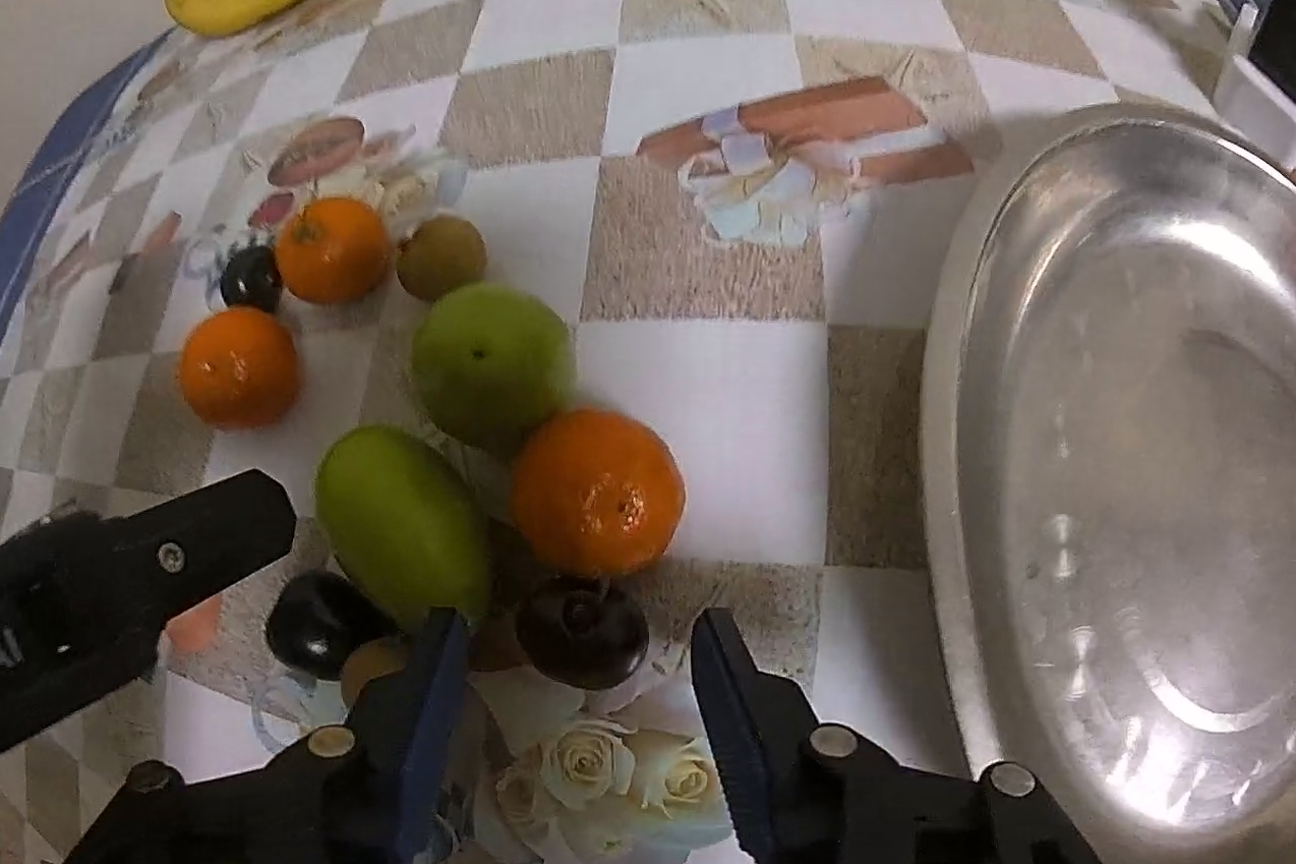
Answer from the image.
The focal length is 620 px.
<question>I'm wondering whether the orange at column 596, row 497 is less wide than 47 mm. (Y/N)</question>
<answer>Y.</answer>
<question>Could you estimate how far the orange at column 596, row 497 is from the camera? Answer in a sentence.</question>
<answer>Along the camera's viewing axis, the orange at column 596, row 497 is 124 mm out.</answer>
